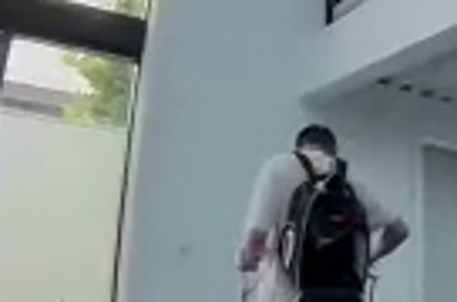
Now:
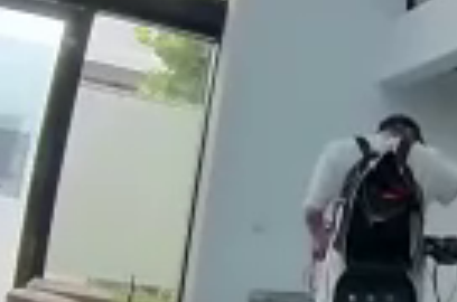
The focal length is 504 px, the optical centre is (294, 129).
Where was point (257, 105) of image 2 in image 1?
[179, 125]
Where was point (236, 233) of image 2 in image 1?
[164, 254]
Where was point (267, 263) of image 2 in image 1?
[195, 282]
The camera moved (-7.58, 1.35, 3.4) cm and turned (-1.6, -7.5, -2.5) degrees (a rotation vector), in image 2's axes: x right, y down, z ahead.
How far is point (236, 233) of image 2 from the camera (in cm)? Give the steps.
Match in image 1: (164, 254)
Lens distortion: small
Without the rotation = (164, 254) rotated by (1.6, 7.5, 2.5) degrees = (228, 232)
Shift in x = 228 − 236 = -8 px, too small to triangulate
Estimated depth ≈ 311.8 cm
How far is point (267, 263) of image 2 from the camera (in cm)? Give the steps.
Match in image 1: (195, 282)
Lens distortion: too large to triangulate
Estimated depth ≈ 315.2 cm
